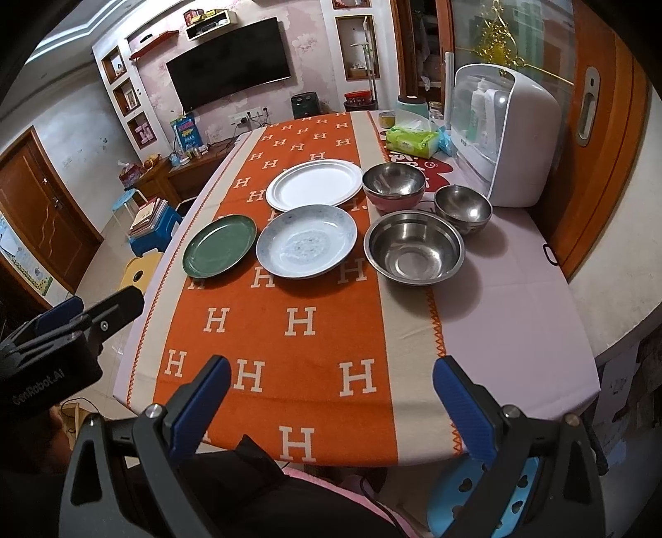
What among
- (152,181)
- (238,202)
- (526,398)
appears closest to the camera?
(526,398)

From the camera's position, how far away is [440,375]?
10.7 cm

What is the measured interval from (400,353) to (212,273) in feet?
1.179

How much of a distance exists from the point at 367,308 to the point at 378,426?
163 mm

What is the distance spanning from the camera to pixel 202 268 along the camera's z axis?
461 mm

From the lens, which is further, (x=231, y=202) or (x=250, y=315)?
(x=231, y=202)

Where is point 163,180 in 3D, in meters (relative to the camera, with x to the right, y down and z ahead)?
(-1.659, -1.026, 1.922)

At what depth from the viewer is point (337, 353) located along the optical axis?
326 mm

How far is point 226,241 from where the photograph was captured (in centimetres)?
49.2

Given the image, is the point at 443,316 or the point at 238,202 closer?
the point at 443,316

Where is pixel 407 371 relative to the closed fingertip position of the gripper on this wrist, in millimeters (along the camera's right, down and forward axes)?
(93, 72, 166)

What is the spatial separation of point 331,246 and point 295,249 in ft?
0.213

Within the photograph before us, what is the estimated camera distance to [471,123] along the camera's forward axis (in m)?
0.442

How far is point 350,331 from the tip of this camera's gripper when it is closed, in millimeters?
216

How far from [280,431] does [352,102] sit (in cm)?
201.8

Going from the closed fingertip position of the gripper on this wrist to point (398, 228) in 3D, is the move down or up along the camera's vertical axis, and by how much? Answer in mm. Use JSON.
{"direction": "up", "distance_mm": 130}

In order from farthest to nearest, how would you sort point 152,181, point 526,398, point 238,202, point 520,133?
point 152,181, point 238,202, point 520,133, point 526,398

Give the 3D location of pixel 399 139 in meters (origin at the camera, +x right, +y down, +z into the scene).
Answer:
(0.179, -0.390, 0.582)

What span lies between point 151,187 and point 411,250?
2.578 m

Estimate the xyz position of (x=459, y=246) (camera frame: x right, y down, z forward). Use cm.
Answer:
(18.6, -5.6, 33.6)

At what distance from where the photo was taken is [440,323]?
32.6 cm

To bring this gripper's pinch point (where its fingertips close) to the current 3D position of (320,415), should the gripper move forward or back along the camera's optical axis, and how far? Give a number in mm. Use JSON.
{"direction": "forward", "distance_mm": 152}

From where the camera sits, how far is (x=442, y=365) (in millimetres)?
105

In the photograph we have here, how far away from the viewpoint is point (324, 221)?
0.469 m

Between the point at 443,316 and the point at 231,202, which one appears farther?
the point at 231,202

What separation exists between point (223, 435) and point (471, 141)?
0.682 meters

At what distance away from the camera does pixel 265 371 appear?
12.81 inches
